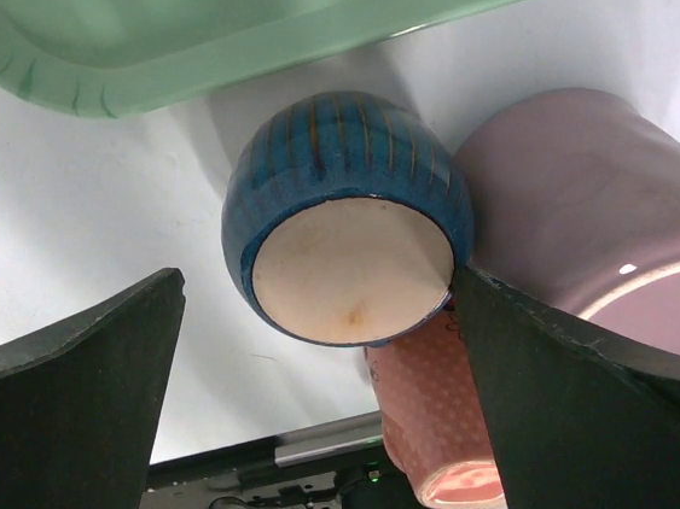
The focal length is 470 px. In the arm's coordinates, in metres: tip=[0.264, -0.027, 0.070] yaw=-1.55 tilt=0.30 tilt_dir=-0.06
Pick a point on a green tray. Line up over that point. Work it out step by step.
Green tray: pixel (93, 23)
Going straight down, the gripper lands at: (316, 275)
Error right in the picture: about -0.072 m
Error up in the picture: about 0.067 m
Picture right, in the arm's axes = (cos(yaw), sin(yaw)) = (cos(-1.55), sin(-1.55)) = (0.021, -1.000)
Picture up, in the arm's axes = (-sin(yaw), cos(yaw)) = (1.000, 0.021)
Move = error right * picture right + error up * picture up = -0.072 * (0.021, -1.000) + 0.067 * (1.000, 0.021) = (0.065, 0.073) m
Target = tip + move = (0.264, -0.027) + (0.065, 0.073) = (0.329, 0.046) m
Distance to move = sqrt(0.065^2 + 0.073^2) = 0.098 m
Lined up to begin with (within 0.02 m)? 0.098 >= 0.02, so no
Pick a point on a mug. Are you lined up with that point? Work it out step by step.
Mug: pixel (348, 220)
Going straight down, the gripper lands at: (316, 275)
Error right in the picture: about 0.009 m
Error up in the picture: about 0.024 m
Picture right, in the arm's axes = (cos(yaw), sin(yaw)) = (cos(-1.55), sin(-1.55)) = (0.021, -1.000)
Picture up, in the arm's axes = (-sin(yaw), cos(yaw)) = (1.000, 0.021)
Move = error right * picture right + error up * picture up = 0.009 * (0.021, -1.000) + 0.024 * (1.000, 0.021) = (0.024, -0.008) m
Target = tip + move = (0.264, -0.027) + (0.024, -0.008) = (0.288, -0.035) m
Distance to move = sqrt(0.024^2 + (-0.008)^2) = 0.025 m
Lined up (within 0.02 m)? 0.025 >= 0.02, so no
